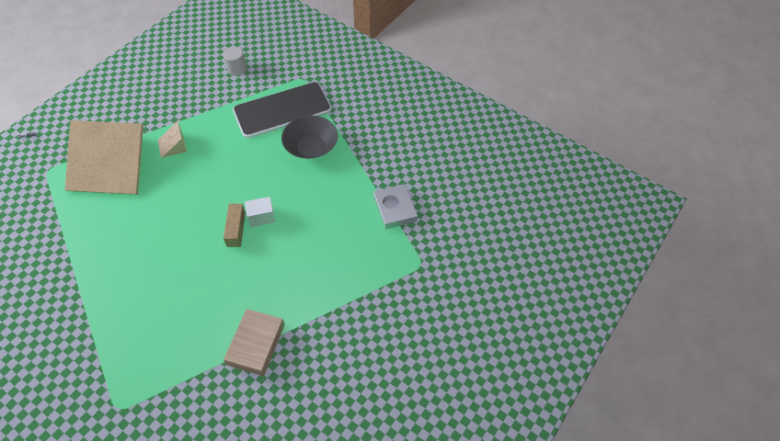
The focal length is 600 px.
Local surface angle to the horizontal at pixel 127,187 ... 29°
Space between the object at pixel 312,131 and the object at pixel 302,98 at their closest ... 0.02 m
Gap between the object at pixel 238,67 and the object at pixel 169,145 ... 0.15 m
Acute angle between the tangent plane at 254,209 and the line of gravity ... 90°
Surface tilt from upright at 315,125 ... 44°
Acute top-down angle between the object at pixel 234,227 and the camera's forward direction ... 2°
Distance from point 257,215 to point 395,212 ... 0.21 m
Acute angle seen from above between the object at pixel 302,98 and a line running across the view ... 24°
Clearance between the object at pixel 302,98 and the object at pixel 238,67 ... 0.07 m
